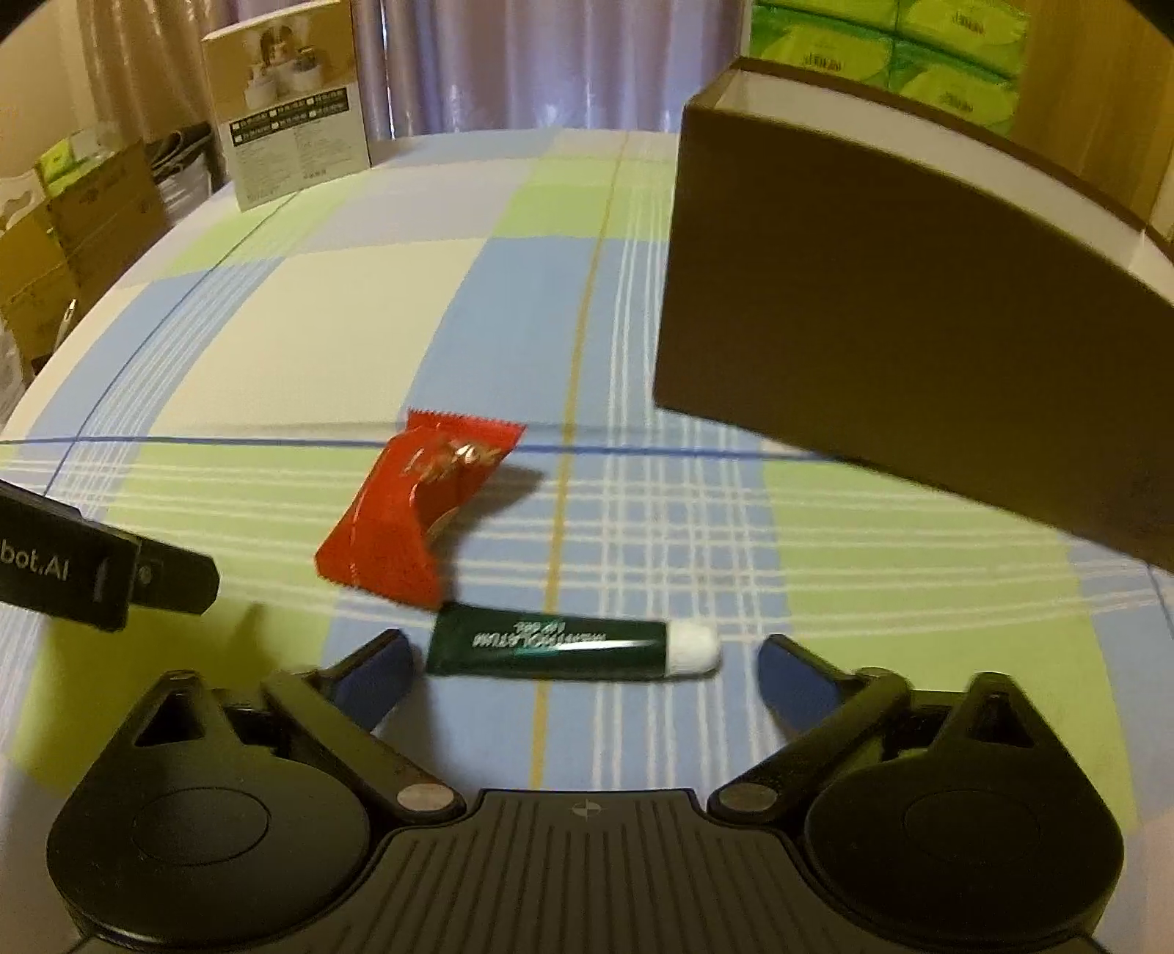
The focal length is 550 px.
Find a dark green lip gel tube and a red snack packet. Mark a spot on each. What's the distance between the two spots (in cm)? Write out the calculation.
Dark green lip gel tube: pixel (475, 641), depth: about 15.2 cm
Red snack packet: pixel (430, 468), depth: about 16.3 cm
Gap in the image plane: about 5.2 cm
Depth gap = 16.3 - 15.2 = 1.1 cm
Distance = sqrt(gap in the image plane^2 + depth gap^2) = sqrt(5.2^2 + 1.1^2) = 5.3 cm
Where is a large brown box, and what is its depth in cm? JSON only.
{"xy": [862, 303], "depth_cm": 14.9}
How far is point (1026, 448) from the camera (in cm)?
16.0
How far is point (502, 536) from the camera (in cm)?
18.3
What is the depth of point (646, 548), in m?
0.181
